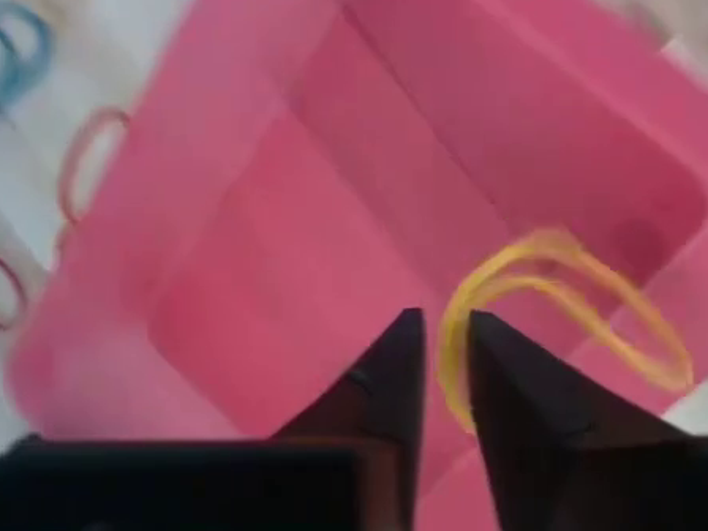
Q: What's the vertical misalignment between the gripper heading and the pink bin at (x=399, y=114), seen in the wrist cam? (Unit: cm) A rough figure will do. Answer in JSON. Positive means down.
A: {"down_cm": -3}
Q: How far past the fingertips, in the pointing direction, is the pink bin? (Unit: cm) A rough figure will do. Answer in JSON.
A: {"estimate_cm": 12}
Q: Looking down from my wrist, is the pink bin off to my left? Answer in JSON.
A: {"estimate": true}
